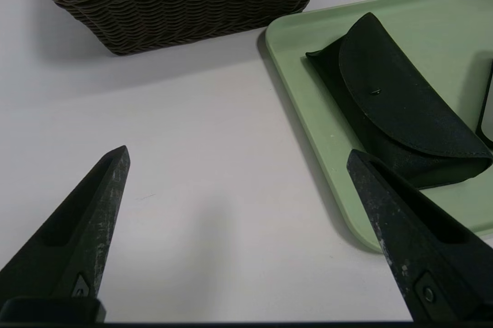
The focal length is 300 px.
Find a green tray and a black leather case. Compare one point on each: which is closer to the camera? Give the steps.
Green tray: at (447, 32), depth ~ 32.2 cm
Black leather case: at (410, 130), depth ~ 22.7 cm
Comparison: 22.7 < 32.2
Answer: black leather case
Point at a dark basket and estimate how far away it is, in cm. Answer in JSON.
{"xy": [136, 25], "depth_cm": 28.5}
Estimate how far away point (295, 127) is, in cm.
27.4
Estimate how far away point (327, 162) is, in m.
0.253
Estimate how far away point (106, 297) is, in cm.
21.2
